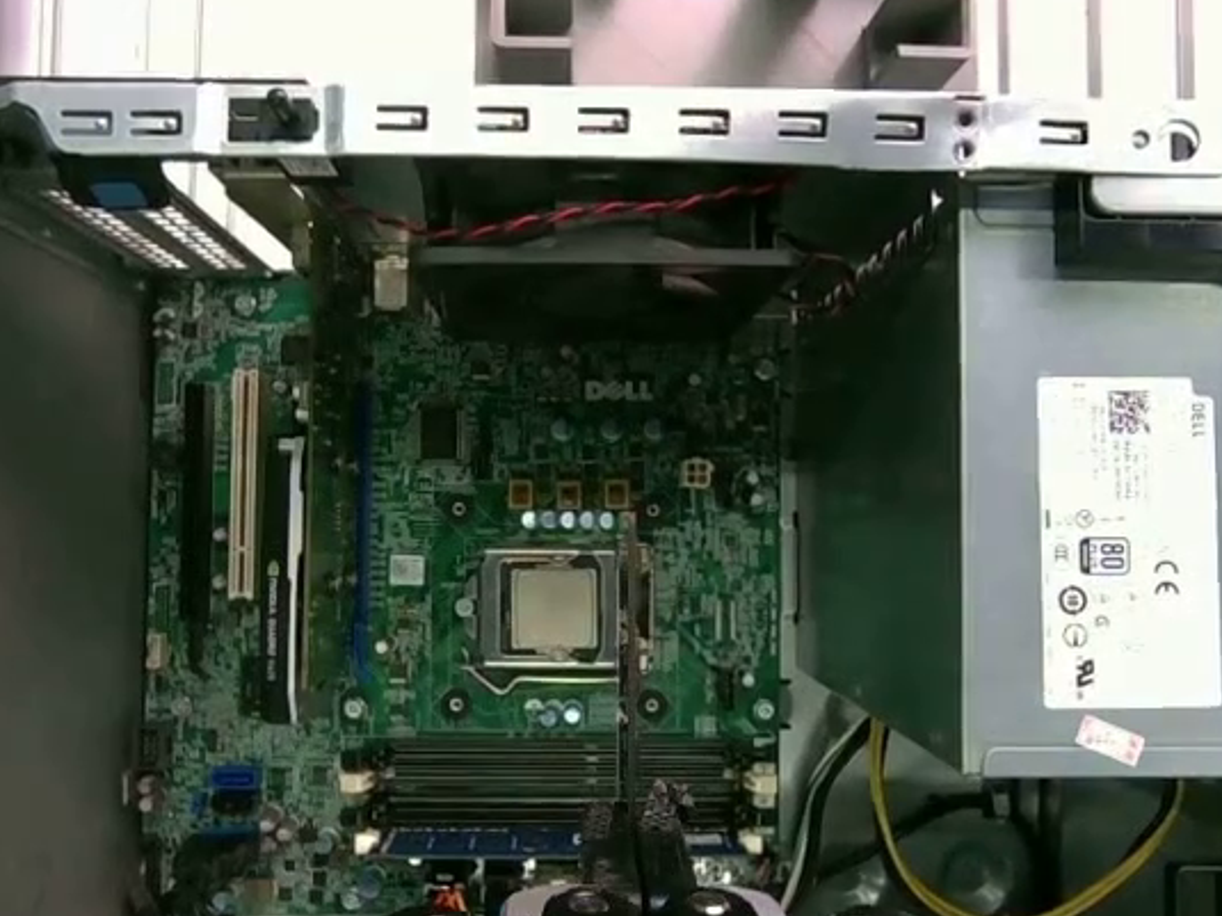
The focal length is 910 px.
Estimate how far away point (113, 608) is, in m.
0.323
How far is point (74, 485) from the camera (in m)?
0.298
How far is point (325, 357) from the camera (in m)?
0.291
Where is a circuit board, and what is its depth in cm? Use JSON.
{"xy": [419, 535], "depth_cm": 35.0}
